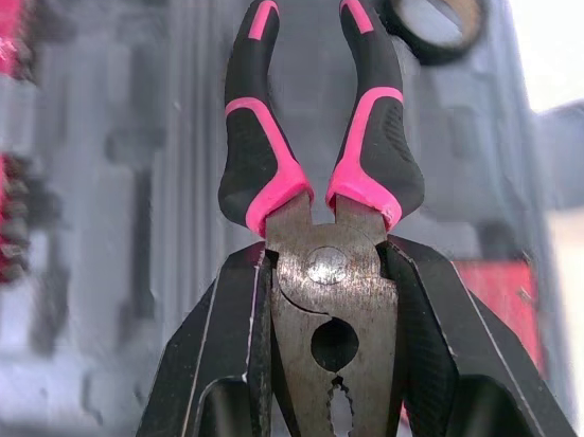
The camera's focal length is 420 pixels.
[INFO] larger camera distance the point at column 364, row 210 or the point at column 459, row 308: The point at column 364, row 210.
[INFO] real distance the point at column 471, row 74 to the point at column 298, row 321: 13.6 cm.
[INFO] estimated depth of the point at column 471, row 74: 16.5 cm.
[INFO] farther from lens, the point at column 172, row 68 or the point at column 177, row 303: The point at column 172, row 68.
